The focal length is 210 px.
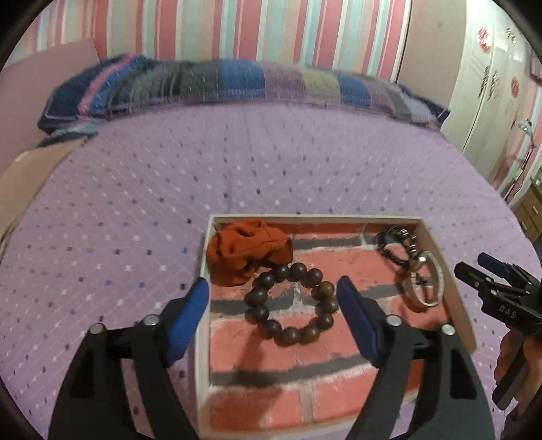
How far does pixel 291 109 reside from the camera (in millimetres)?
680

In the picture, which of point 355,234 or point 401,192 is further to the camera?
point 401,192

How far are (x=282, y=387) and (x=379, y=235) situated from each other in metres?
0.251

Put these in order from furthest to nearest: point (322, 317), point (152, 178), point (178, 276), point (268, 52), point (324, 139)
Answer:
1. point (268, 52)
2. point (324, 139)
3. point (152, 178)
4. point (178, 276)
5. point (322, 317)

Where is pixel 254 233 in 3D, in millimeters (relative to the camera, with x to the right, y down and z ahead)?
(-17, 12, 213)

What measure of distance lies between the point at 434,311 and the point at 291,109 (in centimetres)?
74.0

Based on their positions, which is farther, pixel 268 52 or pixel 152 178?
pixel 268 52

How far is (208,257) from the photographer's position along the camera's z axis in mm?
211

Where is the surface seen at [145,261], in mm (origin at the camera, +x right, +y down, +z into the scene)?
(-165, 51, 234)

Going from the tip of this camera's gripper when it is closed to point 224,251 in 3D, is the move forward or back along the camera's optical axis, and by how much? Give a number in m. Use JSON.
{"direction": "forward", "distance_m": 0.064}

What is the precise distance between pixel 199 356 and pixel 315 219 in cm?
21.1

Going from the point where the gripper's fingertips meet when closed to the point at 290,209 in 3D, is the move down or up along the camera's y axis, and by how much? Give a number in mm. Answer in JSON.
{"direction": "up", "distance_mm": 55}

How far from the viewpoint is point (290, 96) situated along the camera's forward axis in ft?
2.349

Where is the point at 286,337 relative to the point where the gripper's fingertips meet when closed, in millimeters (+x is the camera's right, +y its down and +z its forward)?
(15, 75, 46)

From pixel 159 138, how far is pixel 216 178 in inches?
10.46

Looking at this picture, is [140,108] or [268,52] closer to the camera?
[140,108]

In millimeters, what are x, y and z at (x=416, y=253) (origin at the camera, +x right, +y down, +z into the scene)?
(223, 48, 263)

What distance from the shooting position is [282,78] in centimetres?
69.1

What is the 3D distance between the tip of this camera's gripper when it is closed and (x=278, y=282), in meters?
0.108

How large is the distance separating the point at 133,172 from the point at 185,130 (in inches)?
8.53

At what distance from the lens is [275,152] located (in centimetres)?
43.6

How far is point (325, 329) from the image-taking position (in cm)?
18.9

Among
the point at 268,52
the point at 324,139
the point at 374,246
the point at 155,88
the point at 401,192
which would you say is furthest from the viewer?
the point at 268,52

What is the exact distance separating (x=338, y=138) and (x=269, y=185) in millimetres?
319

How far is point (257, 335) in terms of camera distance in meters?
0.190

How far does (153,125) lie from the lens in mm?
528

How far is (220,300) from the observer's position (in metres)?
0.213
